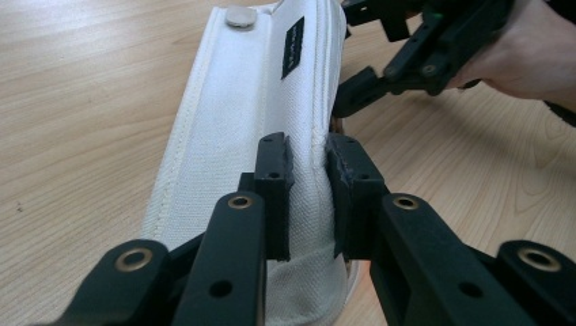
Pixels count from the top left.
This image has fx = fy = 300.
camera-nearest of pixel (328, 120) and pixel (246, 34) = Pixel (328, 120).
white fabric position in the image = (231, 122)
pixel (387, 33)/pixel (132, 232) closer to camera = Pixel (132, 232).
